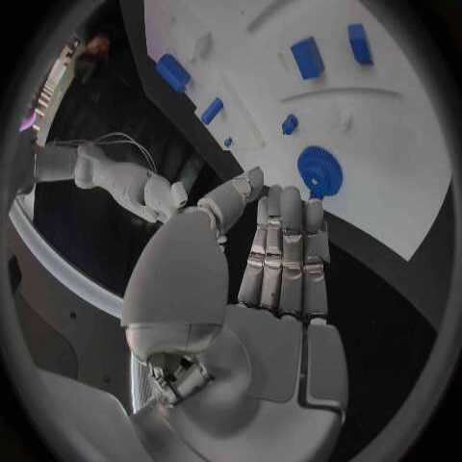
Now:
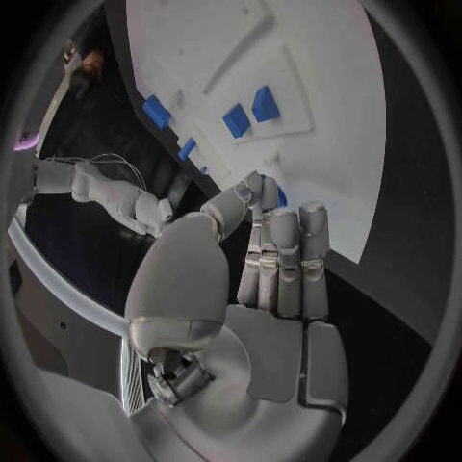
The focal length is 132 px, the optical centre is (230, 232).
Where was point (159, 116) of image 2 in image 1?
[174, 77]
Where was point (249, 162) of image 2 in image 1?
[298, 127]
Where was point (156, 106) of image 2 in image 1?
[171, 64]
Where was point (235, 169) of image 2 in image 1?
[271, 139]
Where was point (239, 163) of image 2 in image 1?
[280, 129]
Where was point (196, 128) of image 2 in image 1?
[226, 84]
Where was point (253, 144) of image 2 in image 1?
[312, 101]
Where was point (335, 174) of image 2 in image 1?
[413, 153]
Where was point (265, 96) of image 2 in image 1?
moved
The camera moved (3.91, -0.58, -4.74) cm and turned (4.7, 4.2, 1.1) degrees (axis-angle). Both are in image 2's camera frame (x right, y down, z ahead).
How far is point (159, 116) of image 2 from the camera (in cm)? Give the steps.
Match in image 1: (174, 77)
Lens distortion: too large to triangulate
Estimated depth ≈ 20.6 cm
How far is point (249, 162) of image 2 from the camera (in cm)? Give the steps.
Match in image 1: (298, 127)
Lens distortion: too large to triangulate
Estimated depth ≈ 18.2 cm
